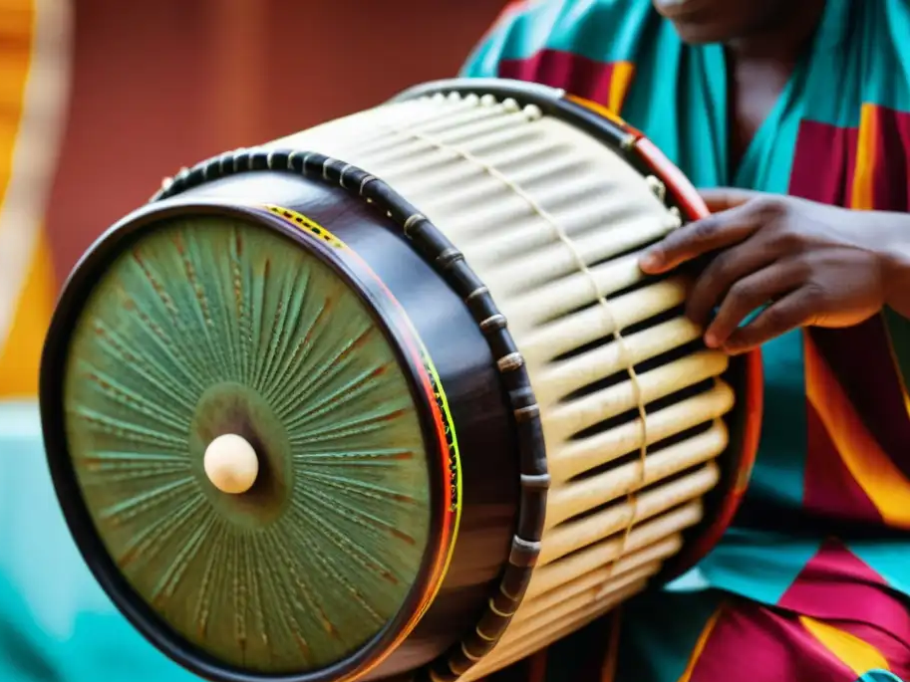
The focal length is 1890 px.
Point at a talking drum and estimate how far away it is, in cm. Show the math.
Location: (394, 396)
Opposite edges: (62, 504), (680, 305)
Span in pixels = √((680 - 62)² + (504 - 305)²) = 649 px
Actual span ≈ 39.9 cm
Distance from the camera = focal length · actual span / span in pixels = 1890 · 39.9 / 649 = 116.2 cm
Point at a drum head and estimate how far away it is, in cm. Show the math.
Location: (241, 441)
Opposite edges: (148, 225), (336, 662)
Span in pixels = √((336 - 148)² + (662 - 225)²) = 476 px
Actual span ≈ 29.1 cm
Distance from the camera = focal length · actual span / span in pixels = 1890 · 29.1 / 476 = 115.5 cm
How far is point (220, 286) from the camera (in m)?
1.15
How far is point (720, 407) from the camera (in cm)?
124.0
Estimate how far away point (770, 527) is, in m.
1.37
